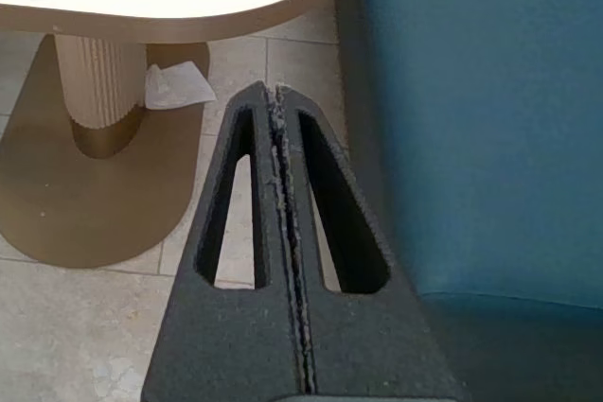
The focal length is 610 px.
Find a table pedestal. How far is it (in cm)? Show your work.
Position in the image: (83, 209)
Edges: (2, 140), (195, 162)
Size in pixels = √((195 - 2)² + (162 - 140)²) = 194 px
Real size ≈ 37.6 cm
Depth = focal length · real size / size in pixels = 610 · 37.6 / 194 = 118.2 cm
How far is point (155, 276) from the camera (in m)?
1.021
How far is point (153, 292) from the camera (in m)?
1.002
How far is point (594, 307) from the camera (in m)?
0.596
